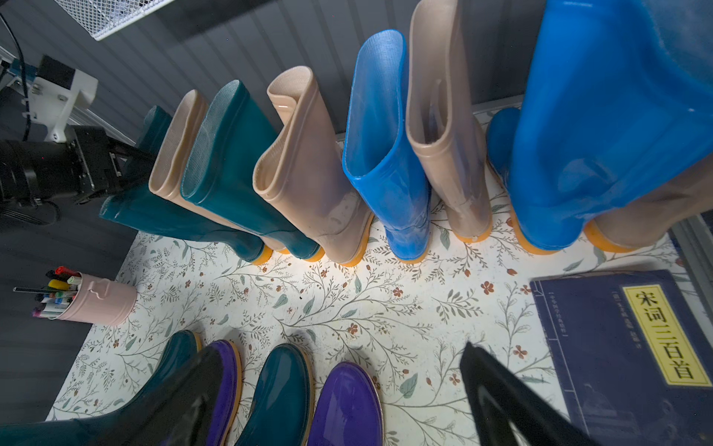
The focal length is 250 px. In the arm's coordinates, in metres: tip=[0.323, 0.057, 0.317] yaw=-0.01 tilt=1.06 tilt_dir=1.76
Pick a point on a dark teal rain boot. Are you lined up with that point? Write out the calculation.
Dark teal rain boot: at (236, 133)
Going straight down, the gripper lands at: (423, 380)
Error right in the image ~ -0.162 m
Error up in the image ~ 0.236 m
Image right, in the arm's axes = (cos(yaw), sin(yaw)) = (cos(-0.01), sin(-0.01)) = (1.000, -0.010)
Image up, in the arm's axes = (-sin(yaw), cos(yaw)) = (0.010, 1.000)
Move = error right * image right + error up * image up = -0.162 * (1.000, -0.010) + 0.236 * (0.010, 1.000) = (-0.160, 0.238) m
New position = tip + move = (0.323, 0.057) + (-0.160, 0.238) = (0.163, 0.295) m
Length of the move = sqrt((-0.160)**2 + 0.238**2) = 0.287 m
Lined up (within 0.02 m)? 0.287 >= 0.02, so no
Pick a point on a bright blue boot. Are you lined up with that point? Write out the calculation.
Bright blue boot: at (612, 127)
Going straight down, the gripper lands at: (423, 380)
Error right in the image ~ 0.185 m
Error up in the image ~ 0.150 m
Image right, in the arm's axes = (cos(yaw), sin(yaw)) = (cos(-0.01), sin(-0.01)) = (1.000, -0.010)
Image up, in the arm's axes = (-sin(yaw), cos(yaw)) = (0.010, 1.000)
Move = error right * image right + error up * image up = 0.185 * (1.000, -0.010) + 0.150 * (0.010, 1.000) = (0.186, 0.148) m
New position = tip + move = (0.323, 0.057) + (0.186, 0.148) = (0.509, 0.205) m
Length of the move = sqrt(0.186**2 + 0.148**2) = 0.238 m
Lined up (within 0.02 m)? 0.238 >= 0.02, so no
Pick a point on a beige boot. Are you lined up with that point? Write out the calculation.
Beige boot: at (300, 181)
Going straight down, the gripper lands at: (423, 380)
Error right in the image ~ -0.075 m
Error up in the image ~ 0.156 m
Image right, in the arm's axes = (cos(yaw), sin(yaw)) = (cos(-0.01), sin(-0.01)) = (1.000, -0.010)
Image up, in the arm's axes = (-sin(yaw), cos(yaw)) = (0.010, 1.000)
Move = error right * image right + error up * image up = -0.075 * (1.000, -0.010) + 0.156 * (0.010, 1.000) = (-0.073, 0.157) m
New position = tip + move = (0.323, 0.057) + (-0.073, 0.157) = (0.250, 0.214) m
Length of the move = sqrt((-0.073)**2 + 0.157**2) = 0.173 m
Lined up (within 0.02 m)? 0.173 >= 0.02, so no
